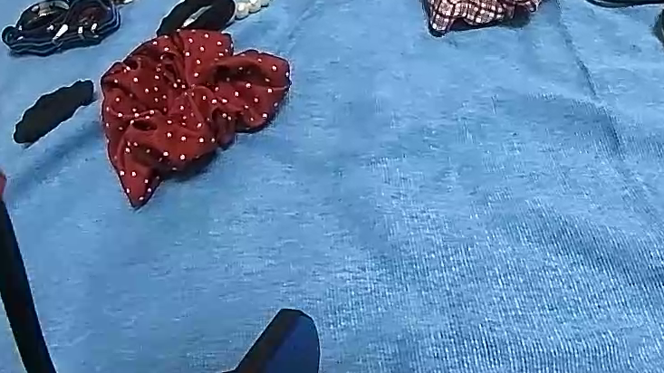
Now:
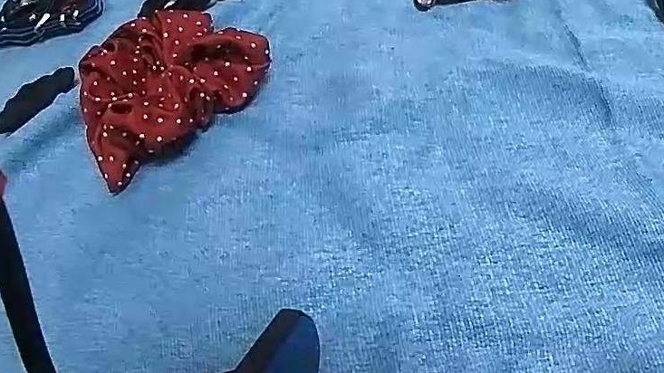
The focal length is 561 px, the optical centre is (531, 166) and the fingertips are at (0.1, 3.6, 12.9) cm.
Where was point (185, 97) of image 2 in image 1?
[208, 117]
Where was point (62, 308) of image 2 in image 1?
[87, 317]
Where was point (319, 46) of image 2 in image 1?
[338, 70]
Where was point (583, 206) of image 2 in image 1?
[592, 233]
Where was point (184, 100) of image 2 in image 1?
[206, 120]
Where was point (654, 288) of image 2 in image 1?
[659, 312]
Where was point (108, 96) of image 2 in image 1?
[130, 112]
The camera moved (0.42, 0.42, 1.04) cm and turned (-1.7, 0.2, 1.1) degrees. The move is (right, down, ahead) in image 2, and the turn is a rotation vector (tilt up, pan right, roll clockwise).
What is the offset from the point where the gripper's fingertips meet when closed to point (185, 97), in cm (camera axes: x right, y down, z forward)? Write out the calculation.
Same point in image 1: (208, 117)
Lens distortion: too large to triangulate
Estimated depth ≈ 19.9 cm
Right of the camera ≈ -14.3 cm
Down from the camera ≈ -2.9 cm
From the fingertips = (right, down, depth) - fingertips = (-14.3, -2.9, 19.9) - (0.1, 3.6, 12.9) = (-14.4, -6.5, 7.0) cm
Between the fingers? no
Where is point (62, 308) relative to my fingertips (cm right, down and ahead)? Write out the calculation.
Same point in image 1: (87, 317)
Lens distortion: too large to triangulate
Estimated depth ≈ 15.0 cm
Right of the camera ≈ -17.6 cm
Down from the camera ≈ 5.3 cm
From the fingertips = (right, down, depth) - fingertips = (-17.6, 5.3, 15.0) - (0.1, 3.6, 12.9) = (-17.7, 1.7, 2.1) cm
Between the fingers? no
